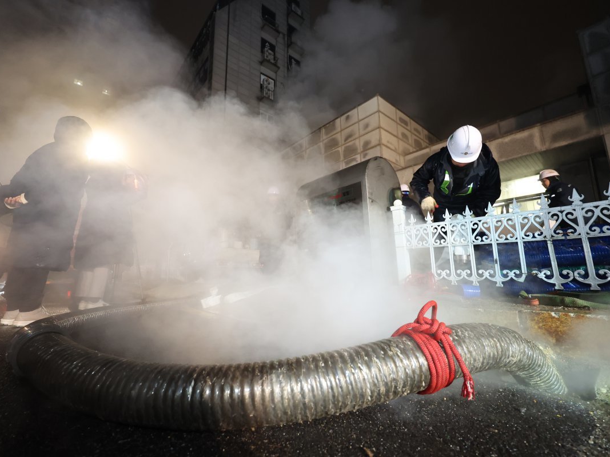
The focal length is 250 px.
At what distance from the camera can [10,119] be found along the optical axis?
5.03m

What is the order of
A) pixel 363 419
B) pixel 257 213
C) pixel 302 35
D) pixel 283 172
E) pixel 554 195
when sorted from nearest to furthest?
pixel 363 419
pixel 554 195
pixel 257 213
pixel 283 172
pixel 302 35

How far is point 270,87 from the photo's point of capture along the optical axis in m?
17.4

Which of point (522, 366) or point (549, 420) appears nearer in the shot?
point (549, 420)

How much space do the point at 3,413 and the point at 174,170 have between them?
215 inches

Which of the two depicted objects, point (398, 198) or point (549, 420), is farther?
point (398, 198)

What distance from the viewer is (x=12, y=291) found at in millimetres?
2875

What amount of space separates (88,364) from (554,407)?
8.72 ft

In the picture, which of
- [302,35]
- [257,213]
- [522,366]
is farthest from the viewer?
[302,35]

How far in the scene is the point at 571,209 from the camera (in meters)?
2.68

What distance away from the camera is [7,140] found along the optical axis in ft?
17.1

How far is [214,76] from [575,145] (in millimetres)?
13388

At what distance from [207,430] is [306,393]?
1.69 ft

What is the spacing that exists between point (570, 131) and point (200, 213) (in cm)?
900

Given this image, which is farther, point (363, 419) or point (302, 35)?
point (302, 35)

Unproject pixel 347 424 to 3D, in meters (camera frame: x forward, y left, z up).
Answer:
(1.33, -0.21, -1.01)

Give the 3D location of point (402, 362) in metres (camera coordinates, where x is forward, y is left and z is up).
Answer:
(1.39, -0.51, -0.71)

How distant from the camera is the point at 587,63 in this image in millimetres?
6805

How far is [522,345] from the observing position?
171 cm

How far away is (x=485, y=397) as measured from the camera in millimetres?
1632

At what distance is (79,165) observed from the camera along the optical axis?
3274 mm

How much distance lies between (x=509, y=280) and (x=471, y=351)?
6.68 feet

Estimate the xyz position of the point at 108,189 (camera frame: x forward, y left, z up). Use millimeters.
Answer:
(3648, 2947, 589)
